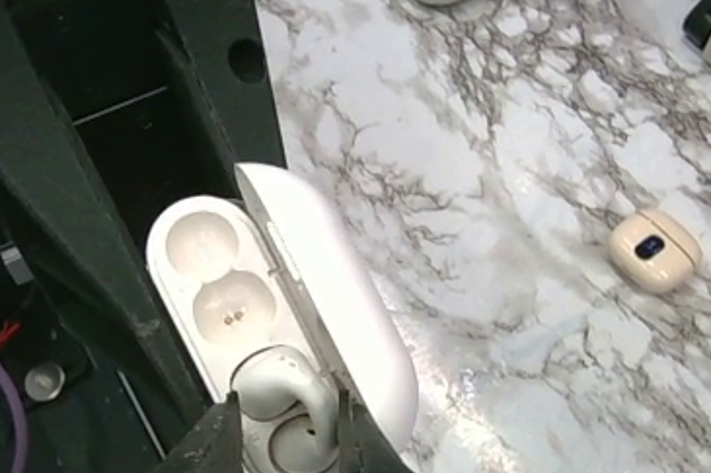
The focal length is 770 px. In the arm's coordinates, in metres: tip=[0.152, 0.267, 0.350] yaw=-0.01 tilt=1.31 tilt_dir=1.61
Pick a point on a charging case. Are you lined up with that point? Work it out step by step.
Charging case: pixel (265, 275)
Spot straight below the gripper: (293, 425)
Gap right in the picture: about -0.003 m
Gap up in the picture: about 0.030 m
Picture right, in the arm's axes = (cos(yaw), sin(yaw)) = (cos(-0.01), sin(-0.01)) = (1.000, -0.010)
Picture up, in the arm's axes = (-sin(yaw), cos(yaw)) = (0.010, 1.000)
Move = gap right * picture right + gap up * picture up = -0.003 * (1.000, -0.010) + 0.030 * (0.010, 1.000) = (-0.003, 0.030) m
Target = tip + move = (0.152, 0.267) + (-0.003, 0.030) = (0.149, 0.297) m
Length of the move = sqrt((-0.003)^2 + 0.030^2) = 0.030 m
Lined up (within 0.02 m)? 0.030 >= 0.02, so no
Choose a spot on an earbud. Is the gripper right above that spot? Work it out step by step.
Earbud: pixel (273, 378)
Spot straight below the gripper: (293, 425)
Gap right in the picture: about -0.002 m
Gap up in the picture: about 0.008 m
Picture right, in the arm's axes = (cos(yaw), sin(yaw)) = (cos(-0.01), sin(-0.01)) = (1.000, -0.010)
Picture up, in the arm's axes = (-sin(yaw), cos(yaw)) = (0.010, 1.000)
Move = gap right * picture right + gap up * picture up = -0.002 * (1.000, -0.010) + 0.008 * (0.010, 1.000) = (-0.002, 0.008) m
Target = tip + move = (0.152, 0.267) + (-0.002, 0.008) = (0.150, 0.275) m
Length of the move = sqrt((-0.002)^2 + 0.008^2) = 0.008 m
Lined up (within 0.02 m)? 0.008 < 0.02, so yes
